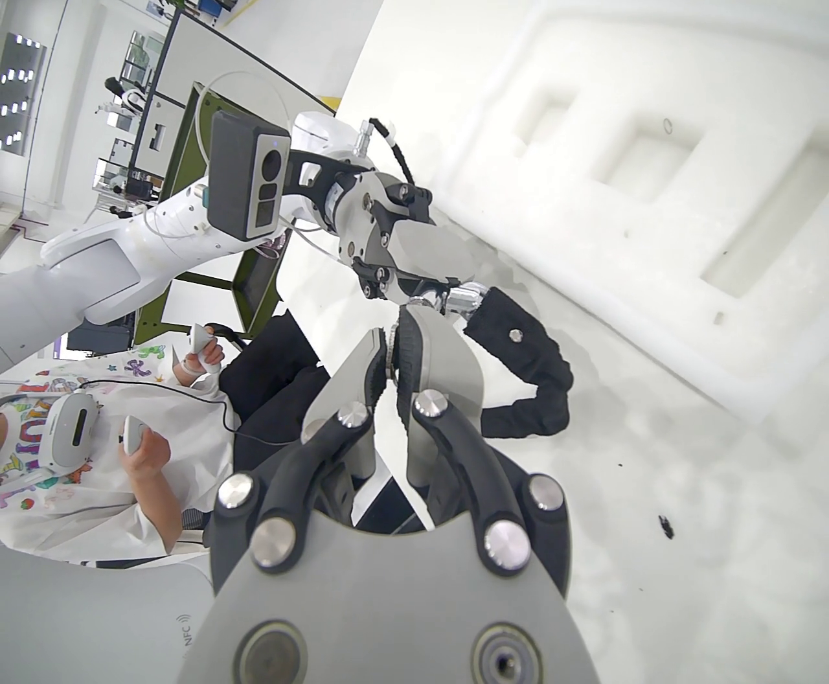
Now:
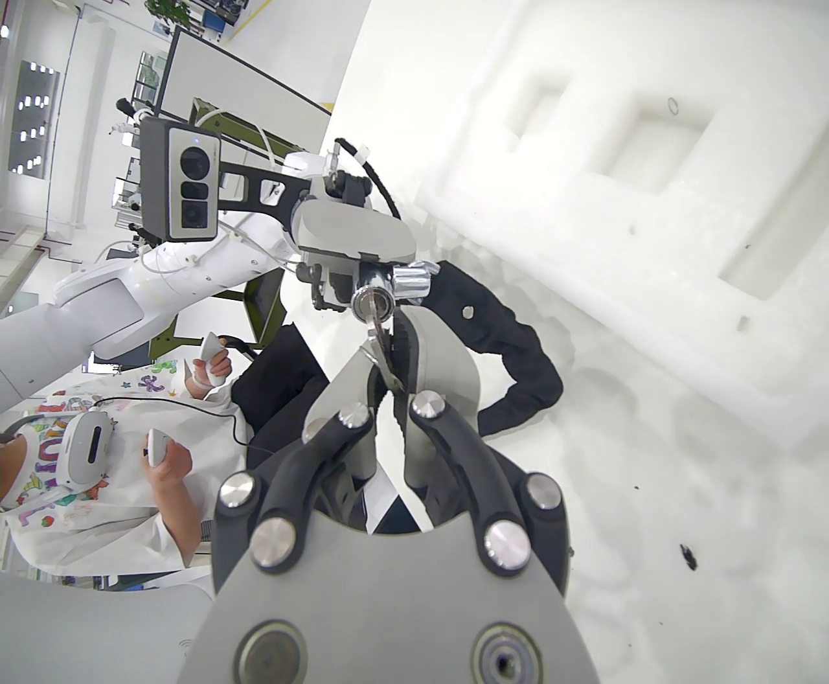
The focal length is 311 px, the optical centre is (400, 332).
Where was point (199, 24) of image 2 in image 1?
[195, 7]
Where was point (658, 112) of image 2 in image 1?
[654, 130]
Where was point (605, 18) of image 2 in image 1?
[611, 42]
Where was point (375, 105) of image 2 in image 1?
[383, 103]
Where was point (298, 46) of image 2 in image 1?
[297, 37]
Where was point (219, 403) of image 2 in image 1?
[207, 391]
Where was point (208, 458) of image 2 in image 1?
[194, 446]
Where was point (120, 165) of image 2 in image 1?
[104, 146]
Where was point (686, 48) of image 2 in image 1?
[682, 75]
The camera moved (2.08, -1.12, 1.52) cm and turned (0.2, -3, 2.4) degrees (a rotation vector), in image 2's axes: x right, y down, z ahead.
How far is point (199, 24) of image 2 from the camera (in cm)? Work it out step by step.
Match in image 1: (195, 7)
Lens distortion: too large to triangulate
Depth by eye ≈ 435.9 cm
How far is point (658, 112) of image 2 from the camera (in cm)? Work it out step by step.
Match in image 1: (654, 130)
Lens distortion: too large to triangulate
Depth by eye ≈ 16.5 cm
